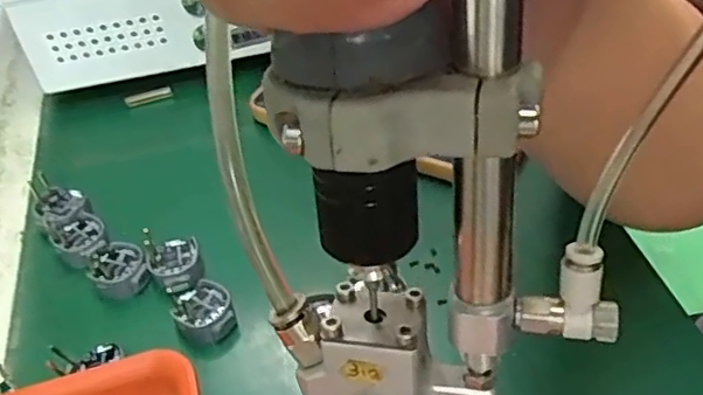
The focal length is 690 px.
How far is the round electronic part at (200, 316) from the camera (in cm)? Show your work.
Edge pixels: (187, 290), (218, 343)
True size ~ 2.8 cm
Apparent size = sqrt((218 - 187)**2 + (343 - 290)**2) = 61 px
Depth = focal length * true size / apparent size = 690 * 2.8 / 61 = 31.7 cm
